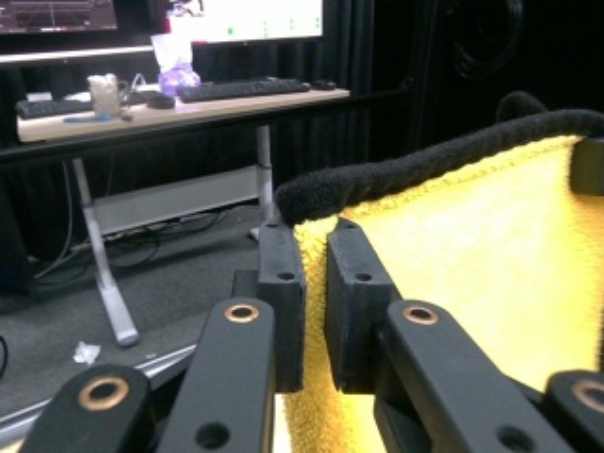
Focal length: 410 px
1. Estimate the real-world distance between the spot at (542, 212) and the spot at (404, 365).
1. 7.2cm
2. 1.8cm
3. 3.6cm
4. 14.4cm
4.
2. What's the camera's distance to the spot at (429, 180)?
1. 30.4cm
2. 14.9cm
2.
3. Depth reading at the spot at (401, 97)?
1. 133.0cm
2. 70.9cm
1.
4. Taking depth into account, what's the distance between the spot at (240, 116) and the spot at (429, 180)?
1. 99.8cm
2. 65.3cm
1.
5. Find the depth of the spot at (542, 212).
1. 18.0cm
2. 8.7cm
1.
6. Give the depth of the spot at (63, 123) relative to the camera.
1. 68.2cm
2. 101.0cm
2.
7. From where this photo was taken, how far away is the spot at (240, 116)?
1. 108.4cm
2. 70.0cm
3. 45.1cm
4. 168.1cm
1.
